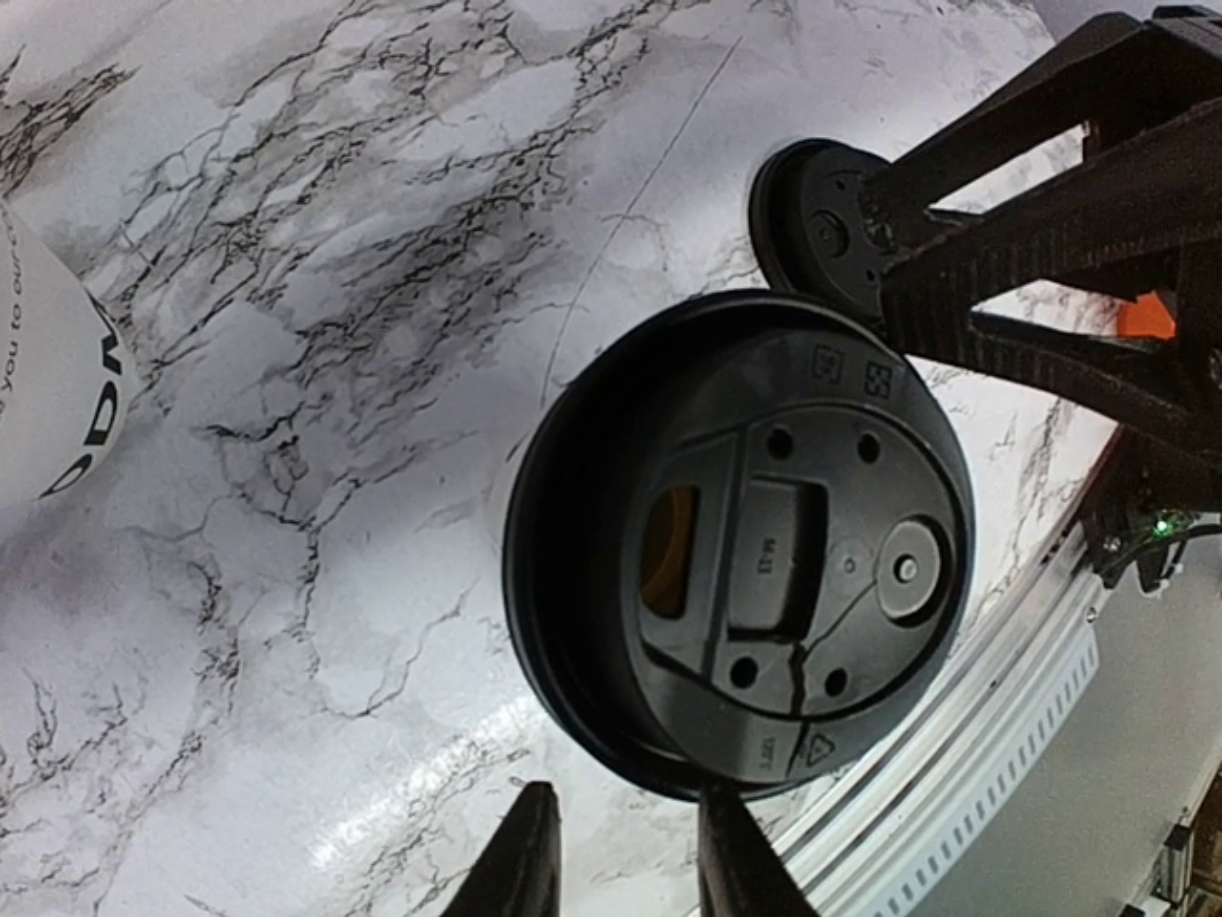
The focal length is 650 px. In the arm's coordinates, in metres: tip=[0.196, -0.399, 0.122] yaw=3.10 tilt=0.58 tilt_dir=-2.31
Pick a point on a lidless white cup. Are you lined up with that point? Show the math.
Lidless white cup: pixel (65, 362)
Where the gripper would land: (493, 643)
Gap right in the image ≈ -0.109 m
Gap up in the image ≈ 0.080 m
Image right, in the arm's axes = (cos(yaw), sin(yaw)) = (cos(3.10), sin(3.10)) = (-0.999, 0.042)
Image up, in the arm's axes = (-sin(yaw), cos(yaw)) = (-0.042, -0.999)
Move = gap right * image right + gap up * image up = -0.109 * (-0.999, 0.042) + 0.080 * (-0.042, -0.999) = (0.106, -0.084) m
Goal = tip + move = (0.196, -0.399) + (0.106, -0.084) = (0.302, -0.483) m
Distance to move = sqrt(0.106^2 + (-0.084)^2) = 0.135 m
Lined up (within 0.02 m)? 0.135 >= 0.02, so no
